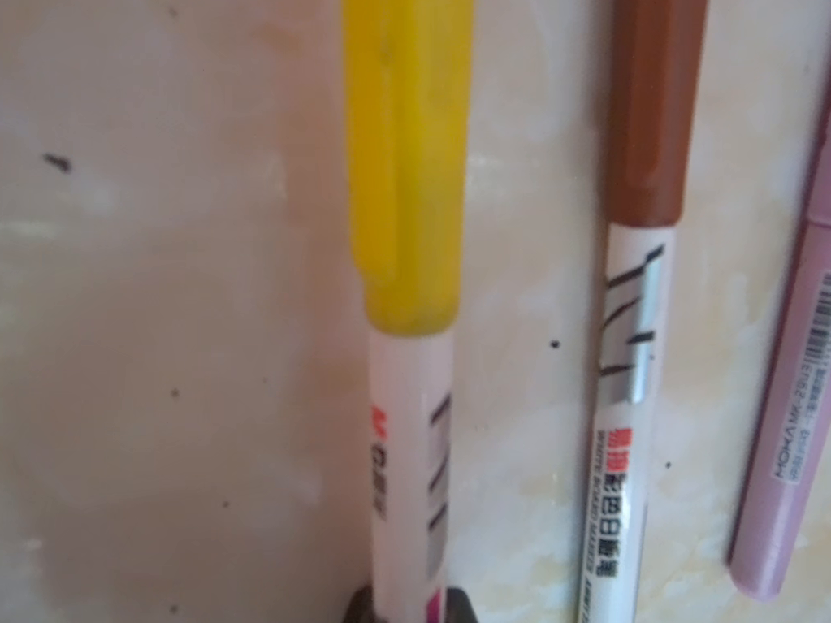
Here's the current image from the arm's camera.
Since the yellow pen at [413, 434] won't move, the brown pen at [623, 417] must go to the left in the image to meet it.
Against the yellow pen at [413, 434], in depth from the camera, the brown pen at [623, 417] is farther.
